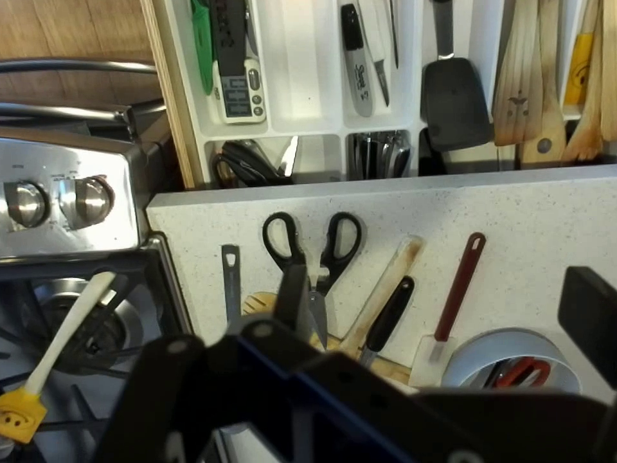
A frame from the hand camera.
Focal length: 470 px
closer one (the black-handled knife at (390, 315), the point at (88, 422)) = The black-handled knife at (390, 315).
range to the red-handled spatula at (461, 289) = 59 cm.
lens-to-point at (334, 245) distance = 55 cm.
the point at (228, 109) camera depth = 63 cm.
